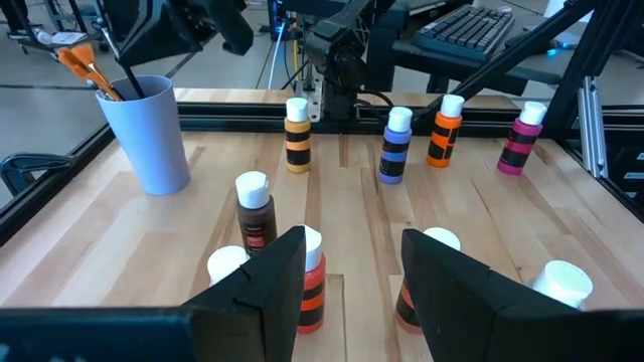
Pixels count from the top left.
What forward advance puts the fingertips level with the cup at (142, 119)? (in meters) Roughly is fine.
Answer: 0.24 meters
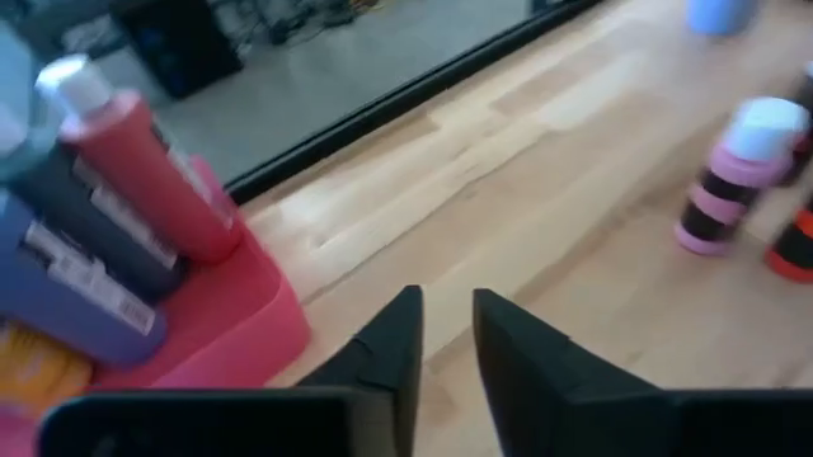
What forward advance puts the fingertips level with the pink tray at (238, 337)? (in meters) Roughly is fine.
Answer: 0.09 meters
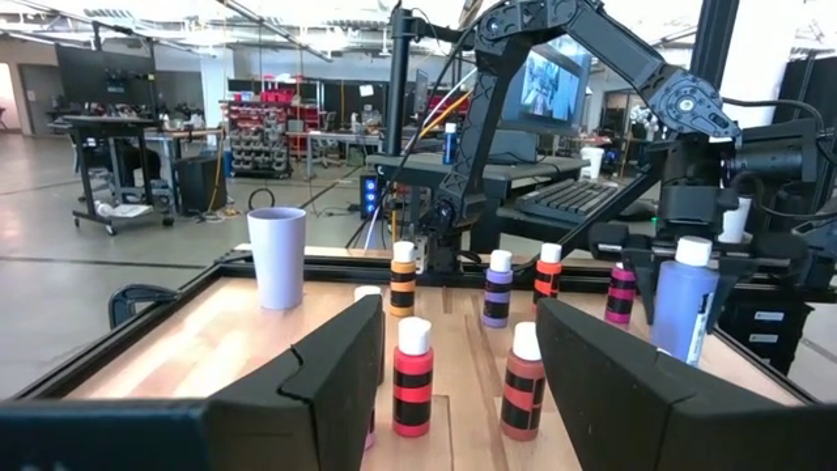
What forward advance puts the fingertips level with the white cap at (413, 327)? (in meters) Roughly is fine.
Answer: 0.20 meters
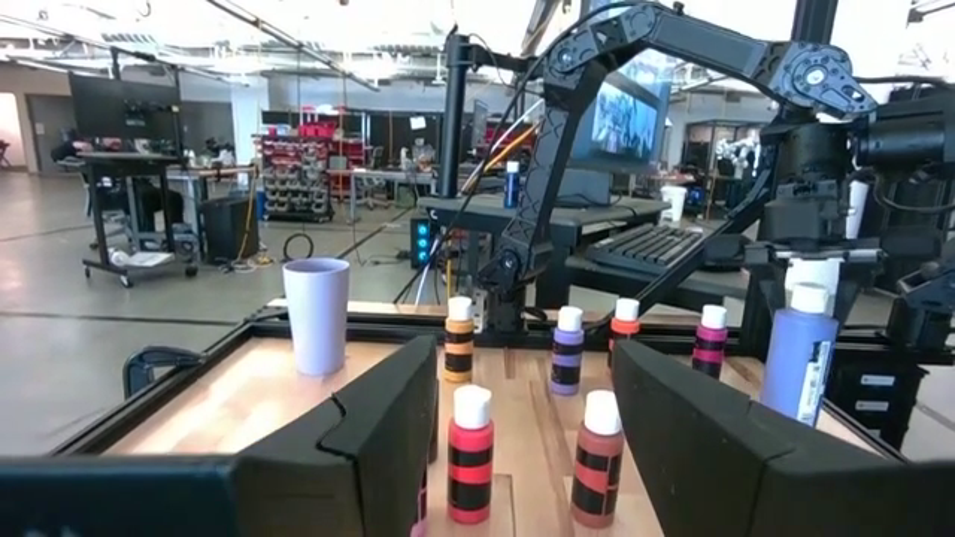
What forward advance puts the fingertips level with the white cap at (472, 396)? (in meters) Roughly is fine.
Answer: 0.20 meters
